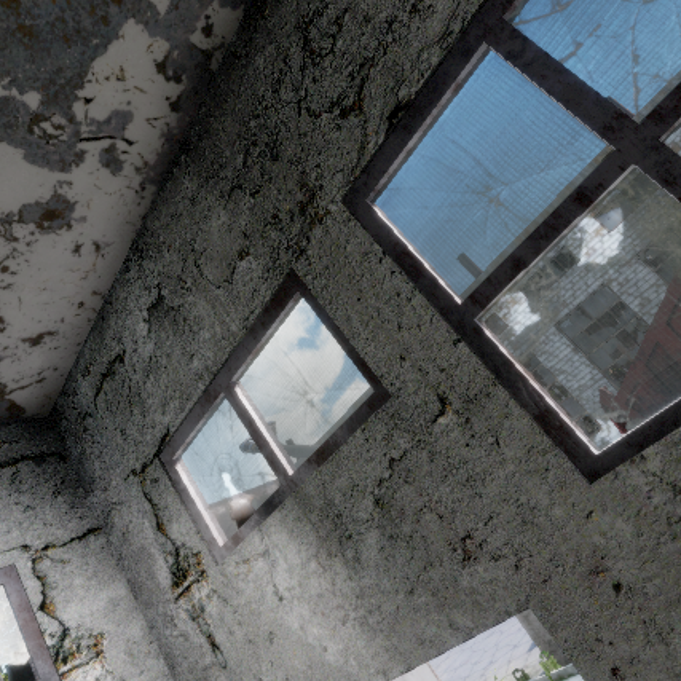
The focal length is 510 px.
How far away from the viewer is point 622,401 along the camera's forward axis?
1182 cm

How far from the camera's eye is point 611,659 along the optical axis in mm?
2858

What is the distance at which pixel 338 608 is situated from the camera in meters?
3.98

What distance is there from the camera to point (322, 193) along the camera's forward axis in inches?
154

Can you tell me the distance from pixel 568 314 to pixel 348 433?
944 inches

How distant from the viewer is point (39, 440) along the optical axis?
6401mm

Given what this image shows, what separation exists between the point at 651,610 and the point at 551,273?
3566 centimetres

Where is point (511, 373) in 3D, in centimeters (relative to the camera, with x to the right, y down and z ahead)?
(105, 22, 318)

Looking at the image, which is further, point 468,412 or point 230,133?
point 230,133

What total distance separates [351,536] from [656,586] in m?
1.99

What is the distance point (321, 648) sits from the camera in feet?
13.5

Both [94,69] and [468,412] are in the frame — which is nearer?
[468,412]

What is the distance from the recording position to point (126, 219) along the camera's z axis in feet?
16.7

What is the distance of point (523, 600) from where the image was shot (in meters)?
3.13

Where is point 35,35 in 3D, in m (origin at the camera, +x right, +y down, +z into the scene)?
(-2.06, -2.04, 3.50)

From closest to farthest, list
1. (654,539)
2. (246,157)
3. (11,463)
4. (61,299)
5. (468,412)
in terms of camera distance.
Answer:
(654,539)
(468,412)
(246,157)
(61,299)
(11,463)

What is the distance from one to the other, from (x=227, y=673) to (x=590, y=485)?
4.05 metres

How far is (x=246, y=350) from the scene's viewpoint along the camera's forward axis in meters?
4.51

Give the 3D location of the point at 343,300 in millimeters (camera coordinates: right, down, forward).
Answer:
(18, -286, 3833)

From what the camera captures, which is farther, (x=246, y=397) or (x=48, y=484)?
(x=48, y=484)

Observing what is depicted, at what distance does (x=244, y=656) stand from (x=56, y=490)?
3.18 m

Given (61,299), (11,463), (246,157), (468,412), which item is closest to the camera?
(468,412)

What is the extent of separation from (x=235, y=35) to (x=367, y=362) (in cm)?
295
